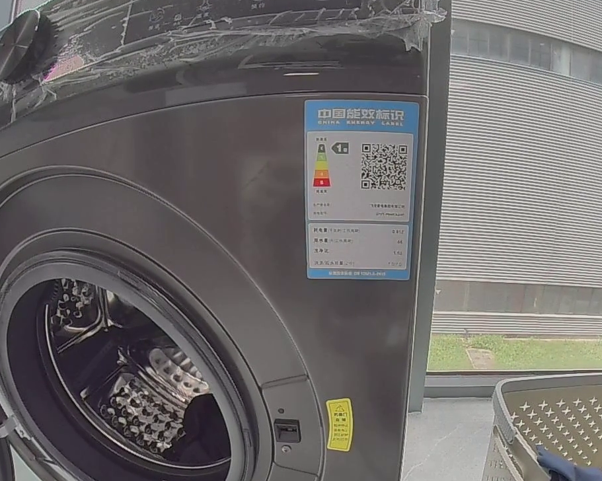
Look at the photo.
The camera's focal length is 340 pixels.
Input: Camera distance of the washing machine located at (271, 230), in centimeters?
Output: 22.5
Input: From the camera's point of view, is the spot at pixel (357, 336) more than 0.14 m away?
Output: Yes
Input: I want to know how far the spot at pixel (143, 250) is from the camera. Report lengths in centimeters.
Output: 25.7
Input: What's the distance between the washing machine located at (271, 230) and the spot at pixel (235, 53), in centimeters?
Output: 11.0
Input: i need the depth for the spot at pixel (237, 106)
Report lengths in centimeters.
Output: 21.5
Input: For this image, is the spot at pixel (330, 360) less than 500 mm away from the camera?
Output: Yes
